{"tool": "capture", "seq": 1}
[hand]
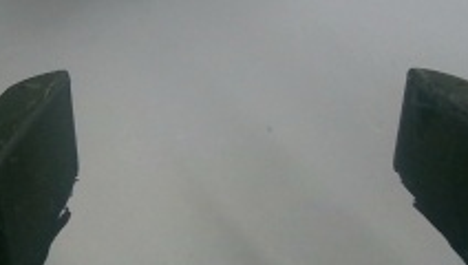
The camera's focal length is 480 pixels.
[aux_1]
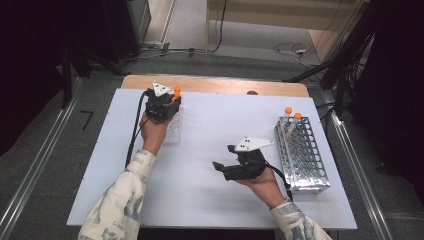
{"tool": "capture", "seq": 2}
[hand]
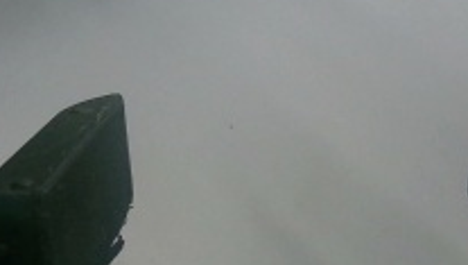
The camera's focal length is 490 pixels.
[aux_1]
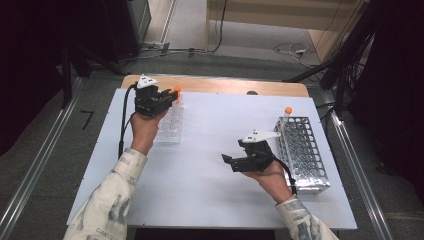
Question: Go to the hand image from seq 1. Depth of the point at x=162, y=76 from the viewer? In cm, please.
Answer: From the lens, the point at x=162, y=76 is about 22.7 centimeters away.

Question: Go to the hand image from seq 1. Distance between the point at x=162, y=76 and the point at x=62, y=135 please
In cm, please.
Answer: Going straight from the point at x=162, y=76 to the point at x=62, y=135 covers 13.6 centimeters.

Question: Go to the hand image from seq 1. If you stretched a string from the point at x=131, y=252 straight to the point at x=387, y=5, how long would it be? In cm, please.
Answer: The real-world distance between the point at x=131, y=252 and the point at x=387, y=5 is approximately 17.1 centimeters.

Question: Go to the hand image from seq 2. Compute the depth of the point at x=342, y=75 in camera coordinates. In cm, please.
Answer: The estimated depth of the point at x=342, y=75 from the camera is 21.6 centimeters.

